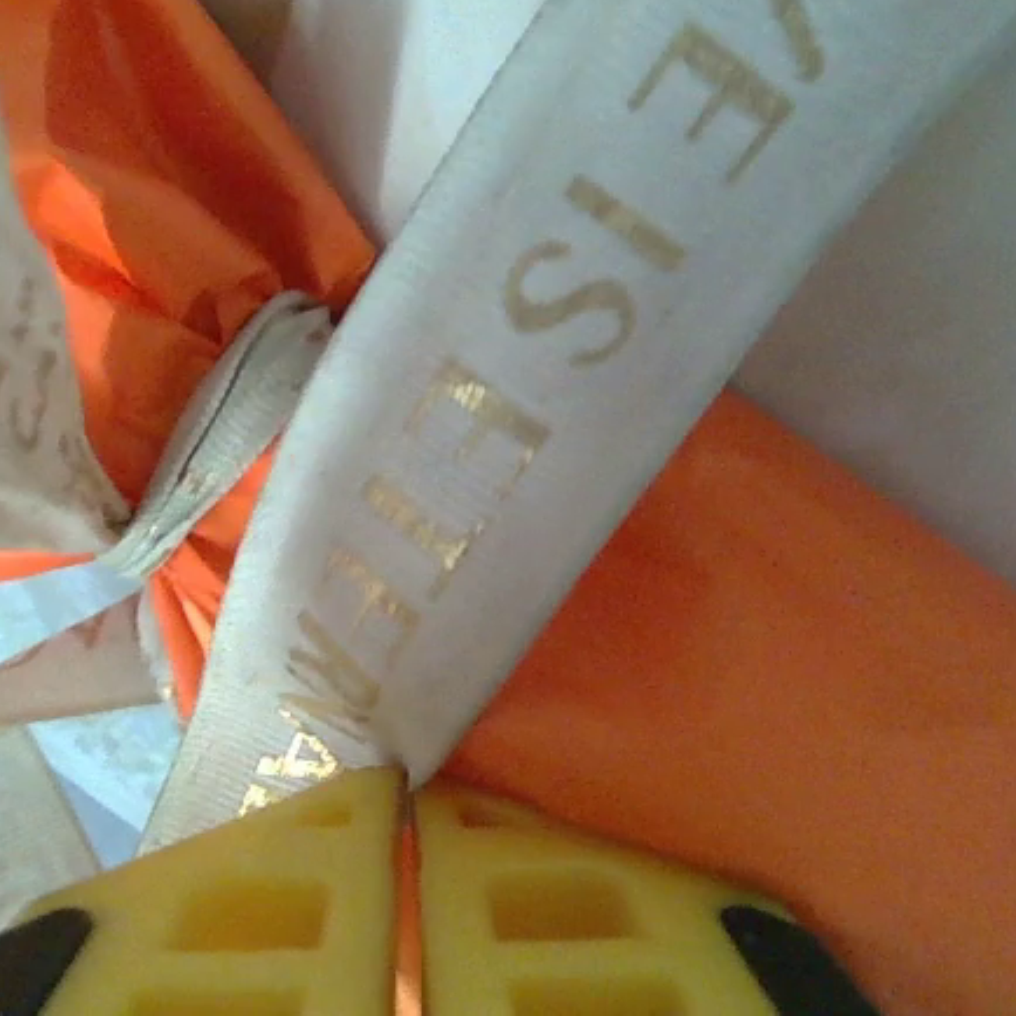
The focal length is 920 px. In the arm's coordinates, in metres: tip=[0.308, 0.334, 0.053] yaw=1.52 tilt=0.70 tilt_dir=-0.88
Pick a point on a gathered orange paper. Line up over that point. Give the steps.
Gathered orange paper: pixel (785, 694)
Going straight down, the gripper lands at: (586, 516)
Error right in the picture ≈ 0.025 m
Error up in the picture ≈ 0.025 m, after correcting for the viewing angle (in raw pixels, the point is below the landing spot)
Picture right, in the arm's axes = (cos(yaw), sin(yaw)) = (cos(1.52), sin(1.52)) = (0.051, 0.999)
Picture up, in the arm's axes = (-sin(yaw), cos(yaw)) = (-0.999, 0.051)
Move = error right · picture right + error up · picture up = 0.025 · (0.051, 0.999) + 0.025 · (-0.999, 0.051) = (-0.024, 0.026) m
Goal = tip + move = (0.308, 0.334) + (-0.024, 0.026) = (0.284, 0.360) m
Length of the move = √((-0.024)² + 0.026²) = 0.035 m
Already lined up (within 0.02 m)? 0.035 ≥ 0.02, so no
